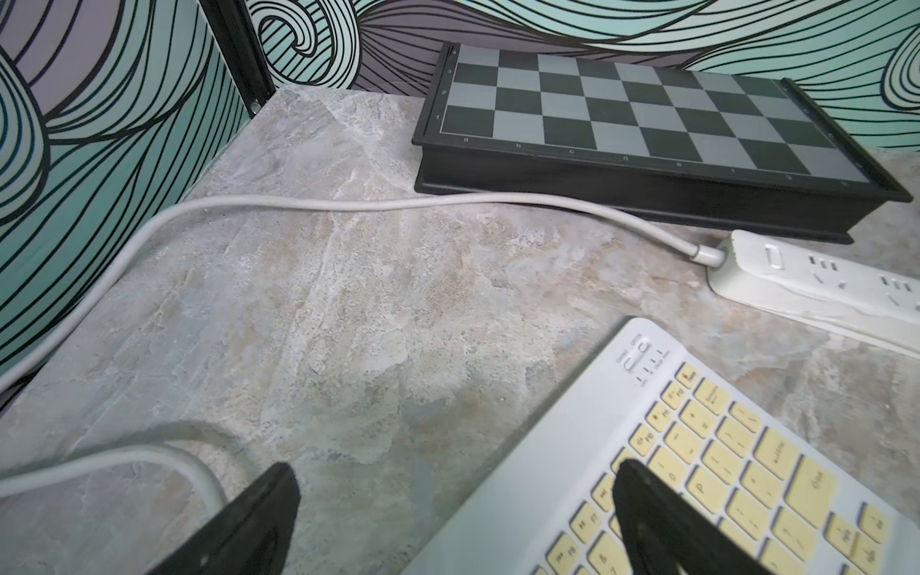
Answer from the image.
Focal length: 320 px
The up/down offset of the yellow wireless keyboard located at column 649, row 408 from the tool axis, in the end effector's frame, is 46 millimeters down.
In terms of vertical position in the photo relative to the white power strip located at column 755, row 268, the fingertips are further down.
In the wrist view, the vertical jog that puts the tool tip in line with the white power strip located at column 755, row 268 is 7 millimeters up.
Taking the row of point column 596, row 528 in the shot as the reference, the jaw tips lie above it.
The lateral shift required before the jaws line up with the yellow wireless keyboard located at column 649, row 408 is 109 millimeters right.
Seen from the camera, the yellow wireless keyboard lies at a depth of 179 millimeters.
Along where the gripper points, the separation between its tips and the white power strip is 131 millimeters.
